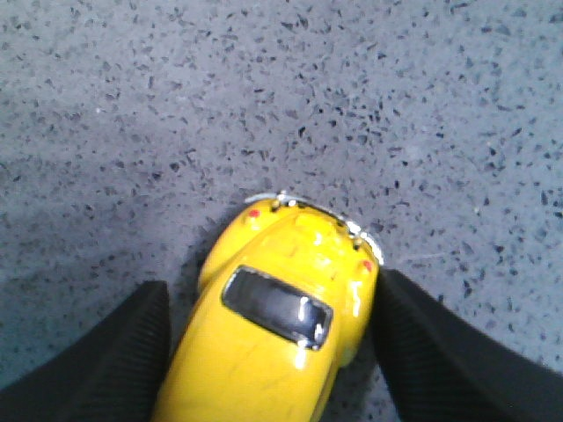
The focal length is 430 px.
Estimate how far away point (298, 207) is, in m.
0.115
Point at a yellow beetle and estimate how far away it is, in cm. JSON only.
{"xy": [286, 286], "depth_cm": 9.8}
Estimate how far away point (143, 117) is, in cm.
14.4
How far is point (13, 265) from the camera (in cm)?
15.9
